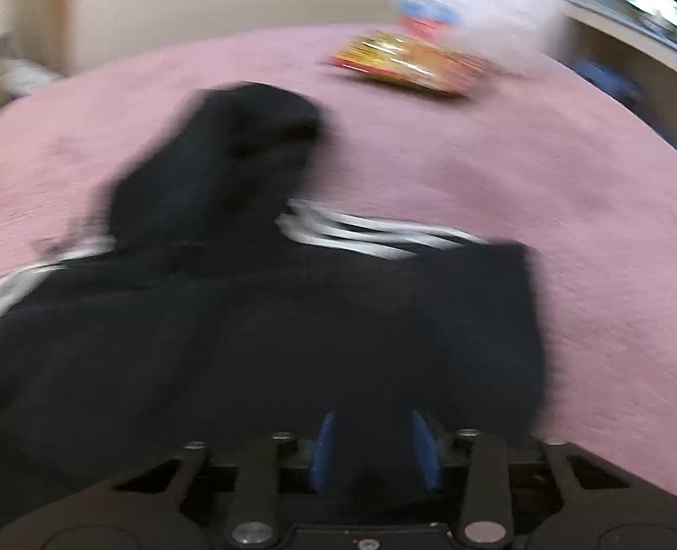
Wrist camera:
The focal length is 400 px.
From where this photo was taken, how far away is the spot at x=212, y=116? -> Close to 0.405 m.
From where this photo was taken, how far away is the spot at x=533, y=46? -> Close to 0.638 m.
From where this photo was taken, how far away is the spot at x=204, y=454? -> Close to 0.081 m.
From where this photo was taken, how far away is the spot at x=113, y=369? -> Close to 0.211 m.
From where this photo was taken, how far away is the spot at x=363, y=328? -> Close to 0.219 m.
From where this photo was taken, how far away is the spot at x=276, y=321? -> Close to 0.224 m.
